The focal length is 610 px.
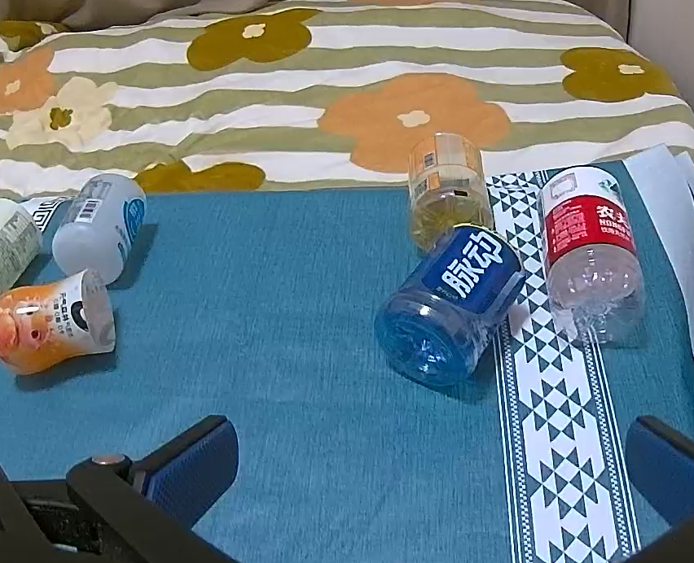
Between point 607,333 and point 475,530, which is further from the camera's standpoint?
point 607,333

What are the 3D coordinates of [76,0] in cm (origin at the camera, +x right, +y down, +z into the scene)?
(-80.3, -80.0, 149.9)

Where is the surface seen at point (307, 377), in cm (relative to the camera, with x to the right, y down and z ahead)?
(-2.6, 6.1, 38.4)

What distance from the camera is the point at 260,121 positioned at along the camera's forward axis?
96.3 cm

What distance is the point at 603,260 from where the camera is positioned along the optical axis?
0.353 metres

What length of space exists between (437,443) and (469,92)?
0.760 metres

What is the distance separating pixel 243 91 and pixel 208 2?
509 millimetres

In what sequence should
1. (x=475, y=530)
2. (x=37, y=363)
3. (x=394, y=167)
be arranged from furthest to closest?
(x=394, y=167) → (x=37, y=363) → (x=475, y=530)

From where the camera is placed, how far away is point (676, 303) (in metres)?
0.386

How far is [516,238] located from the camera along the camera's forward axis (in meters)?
0.457

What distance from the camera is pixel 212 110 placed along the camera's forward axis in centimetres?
100.8

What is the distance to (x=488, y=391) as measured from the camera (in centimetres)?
36.2

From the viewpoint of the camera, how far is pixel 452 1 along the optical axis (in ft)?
4.125

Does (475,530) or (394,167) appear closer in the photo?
(475,530)

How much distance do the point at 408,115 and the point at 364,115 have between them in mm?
70

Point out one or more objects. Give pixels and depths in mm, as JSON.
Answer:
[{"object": "yellow cup", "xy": [446, 185], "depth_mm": 417}, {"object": "blue cup", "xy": [450, 303], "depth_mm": 336}, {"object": "grey cup", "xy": [100, 237], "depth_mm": 430}, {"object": "red-label cup", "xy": [589, 254], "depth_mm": 357}, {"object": "orange cartoon cup", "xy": [47, 321], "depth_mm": 372}]

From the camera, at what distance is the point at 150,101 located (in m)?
1.079

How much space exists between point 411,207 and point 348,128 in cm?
52.9
